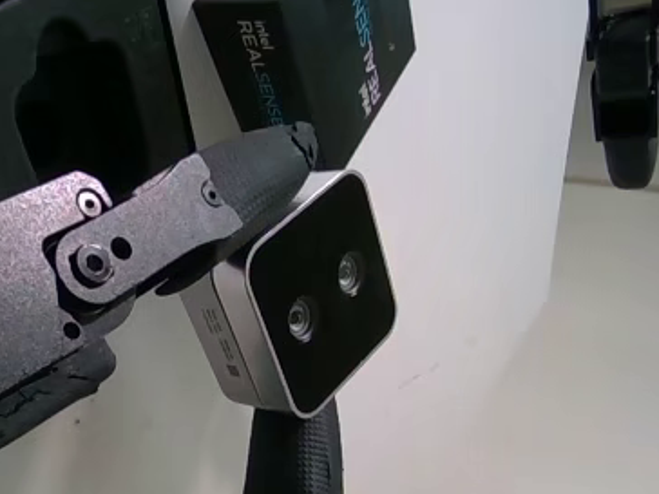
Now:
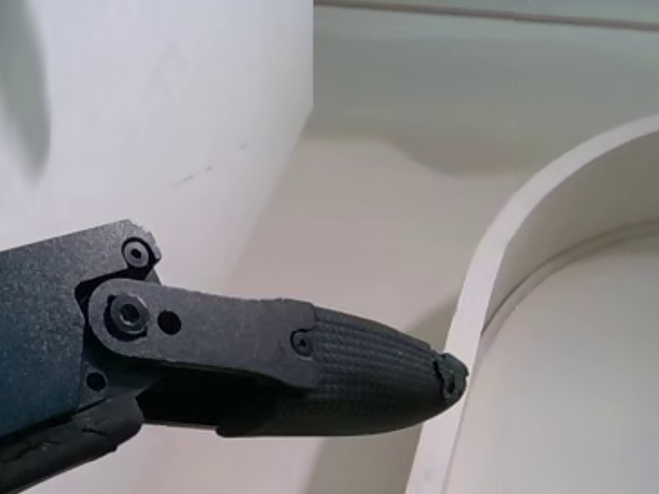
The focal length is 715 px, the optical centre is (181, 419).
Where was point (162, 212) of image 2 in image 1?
[377, 412]
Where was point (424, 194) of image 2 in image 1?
out of view
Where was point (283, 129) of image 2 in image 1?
[509, 320]
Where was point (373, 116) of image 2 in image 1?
[605, 298]
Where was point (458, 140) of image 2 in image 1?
out of view
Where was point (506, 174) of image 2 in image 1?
out of view
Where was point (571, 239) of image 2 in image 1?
out of view
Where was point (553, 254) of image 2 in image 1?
out of view
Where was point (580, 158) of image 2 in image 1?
out of view
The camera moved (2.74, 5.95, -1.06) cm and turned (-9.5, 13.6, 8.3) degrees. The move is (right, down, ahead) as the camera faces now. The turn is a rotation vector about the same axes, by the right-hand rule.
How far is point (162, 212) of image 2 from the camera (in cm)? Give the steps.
Same point in image 1: (377, 412)
Lens distortion: small
With the camera's turn undone = (377, 412) rotated by (9.5, -13.6, -8.3) degrees = (193, 279)
Parallax in y = 279 - 212 = 67 px
Pixels from centre = 279 - 419 = -140 px
Depth = (focal length * move down - pixels from centre * move ahead) / parallax = (715 * 5.95 - (-140) * (-1.06)) / 67 = (4254.25 - 148.4) / 67 = 4105.85 / 67 = 61.3 cm
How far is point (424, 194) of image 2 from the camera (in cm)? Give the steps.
Same point in image 1: out of view, so can't triangulate
Estimated depth: about 123.1 cm
